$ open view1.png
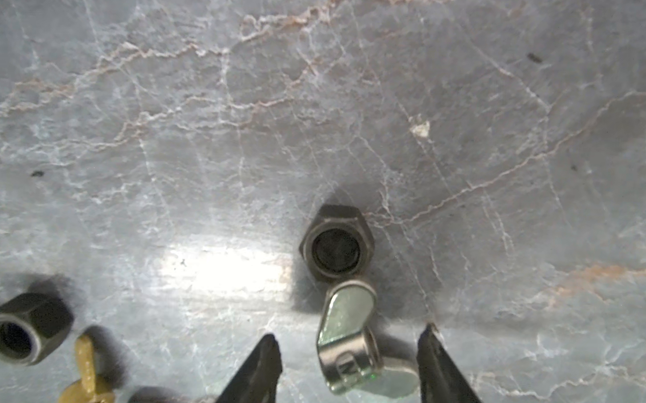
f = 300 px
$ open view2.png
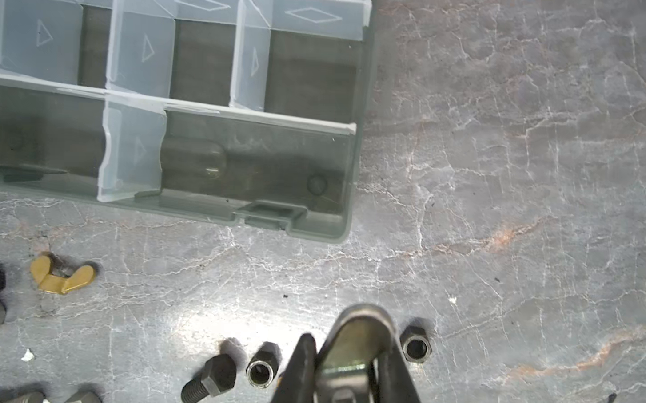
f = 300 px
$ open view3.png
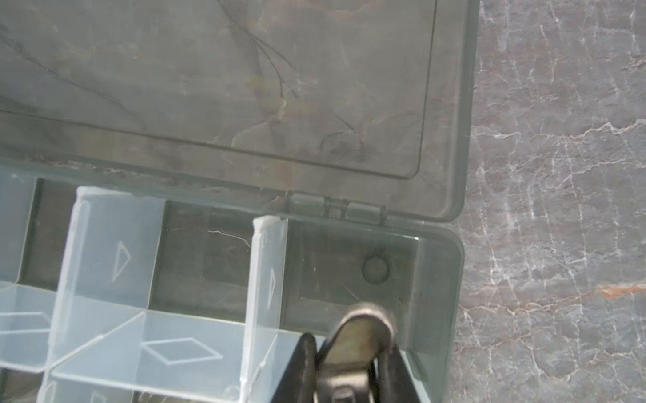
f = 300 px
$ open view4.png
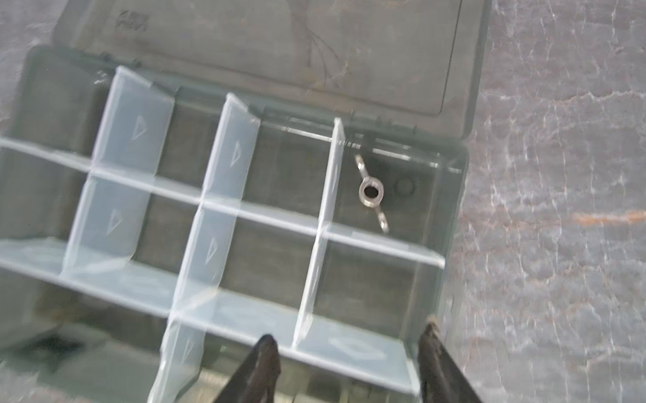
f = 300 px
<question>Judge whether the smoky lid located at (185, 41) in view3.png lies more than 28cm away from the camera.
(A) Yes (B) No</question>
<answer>(B)</answer>
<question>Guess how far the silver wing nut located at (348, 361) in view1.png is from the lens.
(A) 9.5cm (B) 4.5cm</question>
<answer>(A)</answer>
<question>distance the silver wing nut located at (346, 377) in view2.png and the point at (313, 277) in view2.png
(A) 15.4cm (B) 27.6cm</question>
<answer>(A)</answer>
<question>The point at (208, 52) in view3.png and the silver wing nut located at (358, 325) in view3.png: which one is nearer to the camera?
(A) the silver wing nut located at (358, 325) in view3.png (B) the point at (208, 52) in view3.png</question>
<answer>(A)</answer>
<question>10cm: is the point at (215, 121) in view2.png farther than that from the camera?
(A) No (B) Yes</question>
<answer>(B)</answer>
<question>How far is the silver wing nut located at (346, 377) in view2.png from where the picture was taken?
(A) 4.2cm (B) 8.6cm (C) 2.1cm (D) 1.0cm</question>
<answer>(B)</answer>
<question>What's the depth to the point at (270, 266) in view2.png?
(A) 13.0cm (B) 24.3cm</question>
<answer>(B)</answer>
